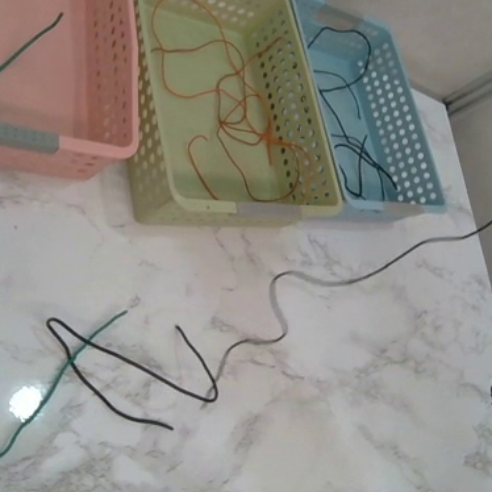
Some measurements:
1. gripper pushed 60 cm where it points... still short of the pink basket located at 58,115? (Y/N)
N
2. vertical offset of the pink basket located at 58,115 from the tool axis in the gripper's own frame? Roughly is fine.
3 in down
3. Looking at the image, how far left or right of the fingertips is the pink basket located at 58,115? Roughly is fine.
7 in to the left
